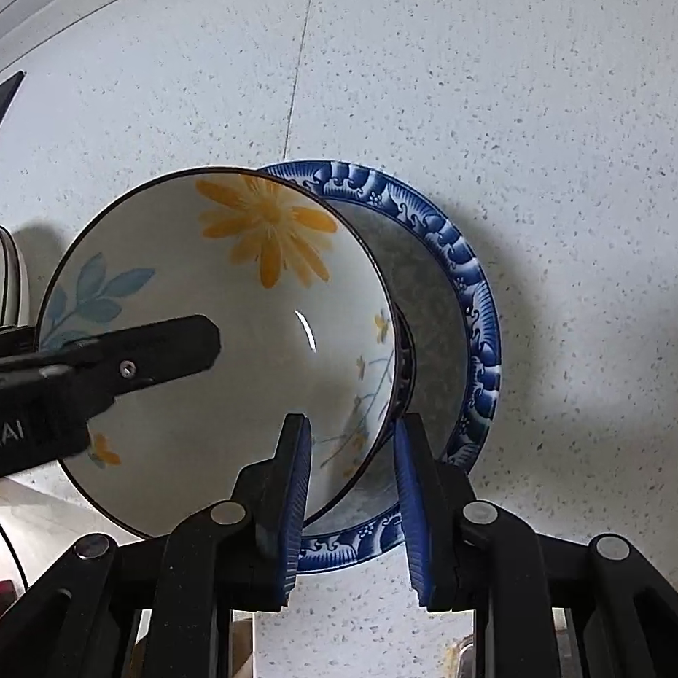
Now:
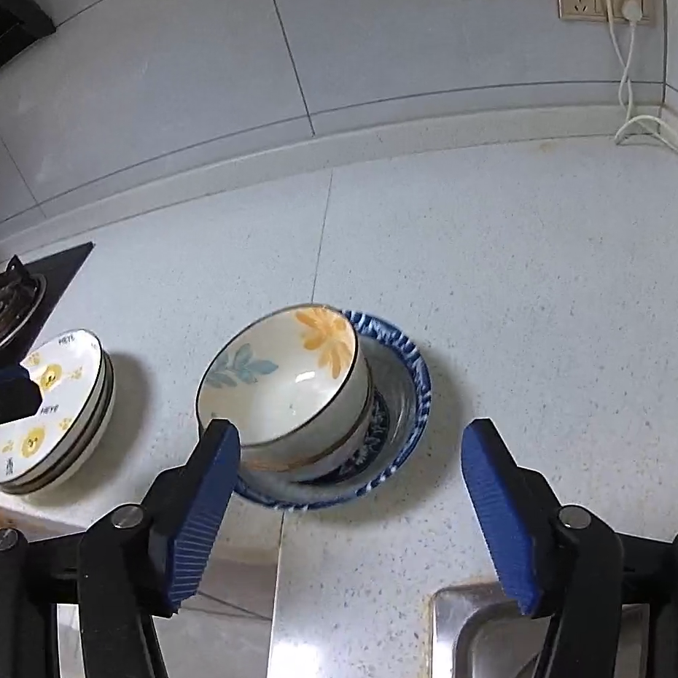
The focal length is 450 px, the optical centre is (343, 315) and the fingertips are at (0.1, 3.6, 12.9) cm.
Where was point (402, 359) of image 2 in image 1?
[435, 251]
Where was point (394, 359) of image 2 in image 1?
[421, 250]
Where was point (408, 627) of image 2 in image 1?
[424, 673]
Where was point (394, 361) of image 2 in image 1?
[421, 255]
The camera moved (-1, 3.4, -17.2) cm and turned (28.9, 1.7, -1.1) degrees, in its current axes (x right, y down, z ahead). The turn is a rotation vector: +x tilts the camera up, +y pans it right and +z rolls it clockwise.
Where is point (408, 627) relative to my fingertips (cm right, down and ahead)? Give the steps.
Same point in image 1: (424, 673)
Lens distortion: too large to triangulate
Depth by eye ≈ 23.5 cm
Right of the camera ≈ 4.2 cm
Down from the camera ≈ 20.0 cm
From the fingertips = (right, down, depth) - fingertips = (4.2, 20.0, 23.5) - (0.1, 3.6, 12.9) = (4.1, 16.4, 10.6) cm
Is that point where the fingertips would close? no
